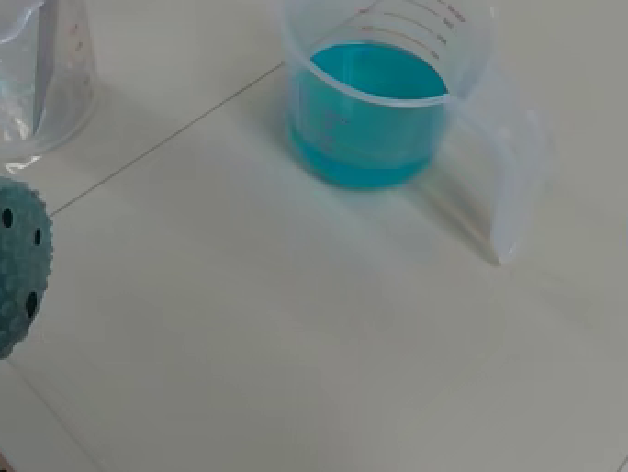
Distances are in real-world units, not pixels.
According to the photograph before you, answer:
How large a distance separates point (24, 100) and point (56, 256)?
69 millimetres

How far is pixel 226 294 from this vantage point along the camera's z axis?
0.33 m

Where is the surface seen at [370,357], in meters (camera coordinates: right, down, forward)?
(0.025, 0.053, 0.318)

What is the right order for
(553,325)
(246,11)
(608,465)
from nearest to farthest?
(608,465)
(553,325)
(246,11)

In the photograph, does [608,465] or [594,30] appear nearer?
[608,465]

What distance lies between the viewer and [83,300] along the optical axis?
32.7 centimetres

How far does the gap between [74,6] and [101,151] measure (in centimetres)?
7.7

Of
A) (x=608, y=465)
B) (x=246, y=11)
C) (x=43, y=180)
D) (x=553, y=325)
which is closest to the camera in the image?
(x=608, y=465)

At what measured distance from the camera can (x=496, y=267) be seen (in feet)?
1.11

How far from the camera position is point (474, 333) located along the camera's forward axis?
1.064ft

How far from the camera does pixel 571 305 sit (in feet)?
1.09

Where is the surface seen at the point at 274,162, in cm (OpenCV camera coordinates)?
(-1.9, -3.7, 36.4)

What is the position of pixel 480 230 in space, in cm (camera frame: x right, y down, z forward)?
(8.2, -0.3, 34.9)

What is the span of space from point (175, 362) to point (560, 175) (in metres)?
0.21

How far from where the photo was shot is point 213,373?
12.35 inches

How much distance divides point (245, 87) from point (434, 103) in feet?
0.43

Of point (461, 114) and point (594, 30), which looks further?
point (594, 30)

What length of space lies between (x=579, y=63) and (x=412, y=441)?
0.796 feet

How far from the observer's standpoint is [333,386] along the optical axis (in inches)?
12.27

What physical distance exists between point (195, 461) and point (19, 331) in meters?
0.20

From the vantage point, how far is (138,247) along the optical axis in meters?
0.34

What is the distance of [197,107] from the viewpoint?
379mm

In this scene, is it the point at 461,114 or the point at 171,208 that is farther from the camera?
the point at 171,208
